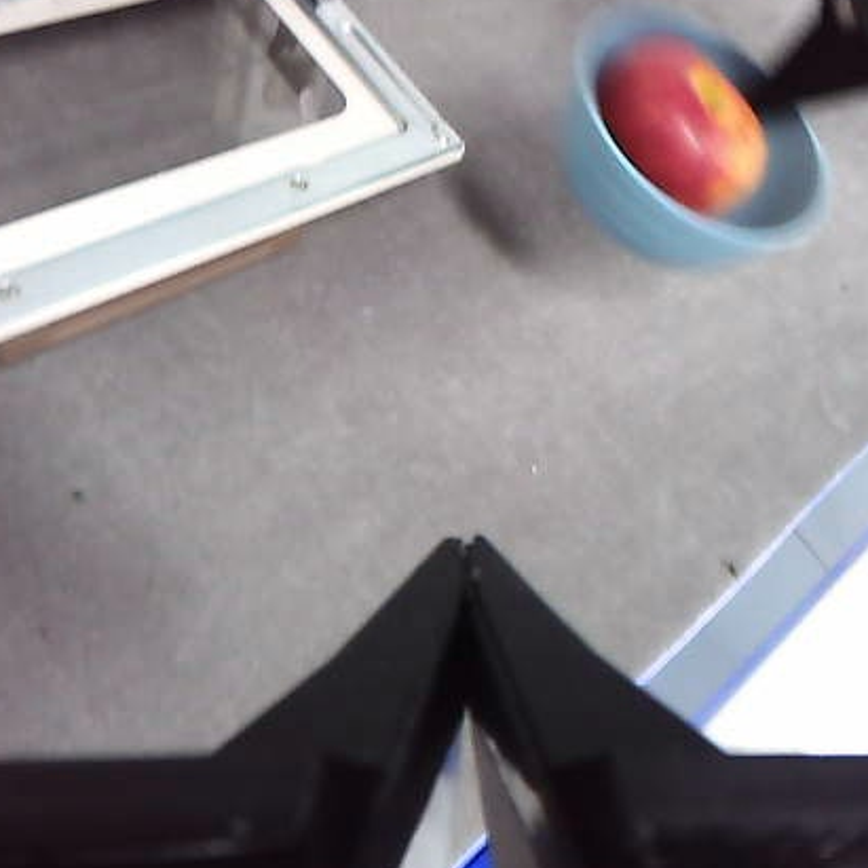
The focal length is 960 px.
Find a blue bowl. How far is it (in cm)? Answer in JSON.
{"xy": [778, 216], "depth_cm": 44.0}
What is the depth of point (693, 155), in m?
0.42
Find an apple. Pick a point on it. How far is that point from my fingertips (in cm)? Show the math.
Where the fingertips would meet: pixel (471, 605), depth: about 12.3 cm
Apple: pixel (674, 115), depth: about 42.0 cm
Forward = object depth - fingertip depth = 42.0 - 12.3 = 29.7 cm
Right of the fingertips: about 9.1 cm
Down from the fingertips: about -14.4 cm
Straight-line distance = sqrt(forward^2 + right^2 + down^2) = sqrt(29.7^2 + 9.1^2 + (-14.4)^2) = 34.2 cm
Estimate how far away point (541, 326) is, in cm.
45.8
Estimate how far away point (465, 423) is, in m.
0.42
